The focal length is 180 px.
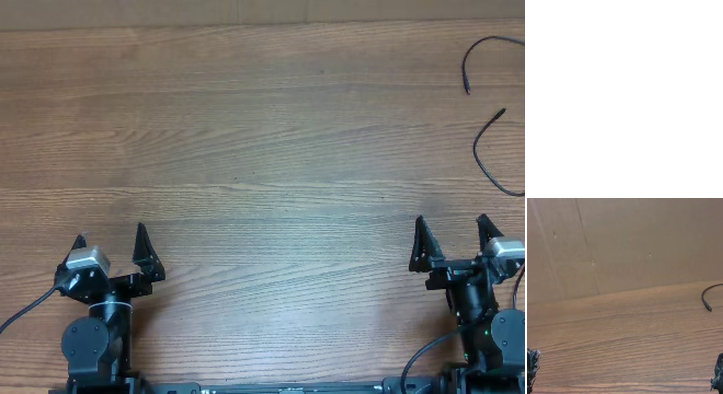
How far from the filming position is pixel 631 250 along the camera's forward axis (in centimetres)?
59.0

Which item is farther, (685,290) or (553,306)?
(553,306)

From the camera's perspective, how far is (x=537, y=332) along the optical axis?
0.506 meters

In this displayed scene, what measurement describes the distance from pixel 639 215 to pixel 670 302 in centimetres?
27.2

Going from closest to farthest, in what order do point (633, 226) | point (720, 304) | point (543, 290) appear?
point (720, 304)
point (633, 226)
point (543, 290)

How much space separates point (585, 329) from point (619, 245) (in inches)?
11.26

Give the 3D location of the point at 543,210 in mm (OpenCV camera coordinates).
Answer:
(-250, -265, 563)

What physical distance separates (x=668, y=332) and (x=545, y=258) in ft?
1.576

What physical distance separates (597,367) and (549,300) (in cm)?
43.4

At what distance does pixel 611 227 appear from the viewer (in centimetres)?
56.6

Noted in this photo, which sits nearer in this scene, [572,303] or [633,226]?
[633,226]

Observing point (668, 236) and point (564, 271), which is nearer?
point (668, 236)

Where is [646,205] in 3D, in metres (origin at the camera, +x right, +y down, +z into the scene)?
(0.062, -0.264, 0.529)

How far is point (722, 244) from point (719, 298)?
181mm

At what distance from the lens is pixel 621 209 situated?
54.0cm

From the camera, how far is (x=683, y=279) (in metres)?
0.615

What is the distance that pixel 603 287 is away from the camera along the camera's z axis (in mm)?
655

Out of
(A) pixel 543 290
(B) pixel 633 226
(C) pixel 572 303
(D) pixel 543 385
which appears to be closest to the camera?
(D) pixel 543 385

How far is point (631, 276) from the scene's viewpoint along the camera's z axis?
0.626 meters

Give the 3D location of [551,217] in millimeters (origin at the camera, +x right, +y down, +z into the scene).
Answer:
(-229, -245, 570)

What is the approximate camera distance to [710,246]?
1.842 ft

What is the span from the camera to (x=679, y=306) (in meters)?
0.491

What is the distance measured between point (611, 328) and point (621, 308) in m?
0.095
